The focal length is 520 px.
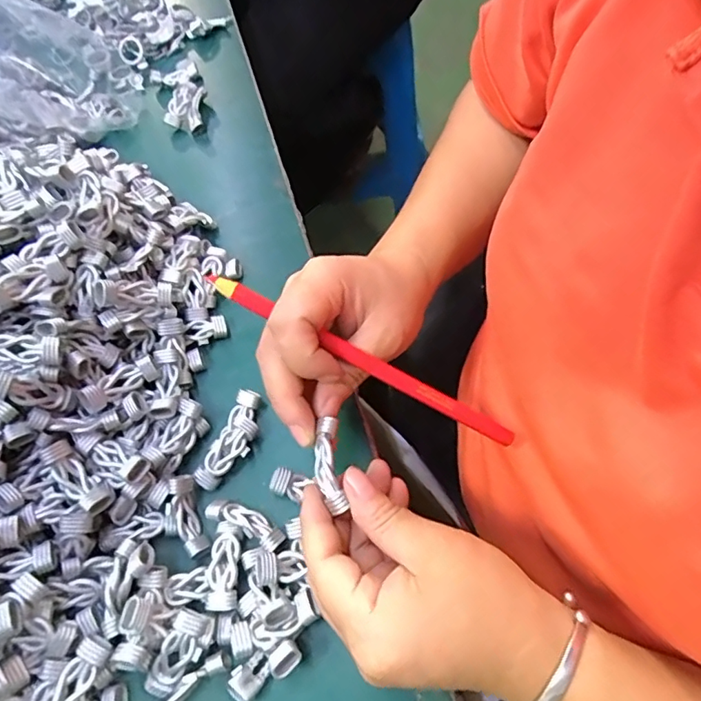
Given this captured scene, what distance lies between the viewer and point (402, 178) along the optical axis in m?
1.124

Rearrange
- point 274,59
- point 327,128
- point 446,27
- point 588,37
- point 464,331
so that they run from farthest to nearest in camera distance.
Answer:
point 446,27, point 327,128, point 274,59, point 464,331, point 588,37

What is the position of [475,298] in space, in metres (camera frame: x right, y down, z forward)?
(0.097, -0.041, 0.399)

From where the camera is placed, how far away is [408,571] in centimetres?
21.0

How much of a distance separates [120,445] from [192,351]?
0.242 ft

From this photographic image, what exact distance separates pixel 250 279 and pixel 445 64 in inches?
66.27

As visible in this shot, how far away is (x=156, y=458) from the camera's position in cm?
29.2

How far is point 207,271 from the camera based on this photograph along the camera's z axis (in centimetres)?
36.1

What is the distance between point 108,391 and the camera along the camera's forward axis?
0.989ft

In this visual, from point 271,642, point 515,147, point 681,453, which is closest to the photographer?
point 681,453

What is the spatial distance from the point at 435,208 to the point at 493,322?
8.4cm

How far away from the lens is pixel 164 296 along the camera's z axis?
1.072 feet

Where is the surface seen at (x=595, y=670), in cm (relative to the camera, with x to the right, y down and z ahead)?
(9.1, 11.9, 19.0)

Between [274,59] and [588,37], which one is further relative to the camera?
[274,59]

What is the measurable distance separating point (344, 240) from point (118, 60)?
0.671m

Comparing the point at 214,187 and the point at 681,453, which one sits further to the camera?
the point at 214,187

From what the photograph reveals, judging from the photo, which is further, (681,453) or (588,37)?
(588,37)

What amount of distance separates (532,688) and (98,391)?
26.0 centimetres

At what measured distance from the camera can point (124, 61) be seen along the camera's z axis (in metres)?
0.475

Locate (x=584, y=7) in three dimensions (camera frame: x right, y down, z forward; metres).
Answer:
(0.088, -0.129, 0.194)

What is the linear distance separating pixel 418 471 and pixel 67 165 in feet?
1.150

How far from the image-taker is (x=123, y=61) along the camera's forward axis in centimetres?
47.8

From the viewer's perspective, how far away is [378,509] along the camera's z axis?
23.0cm
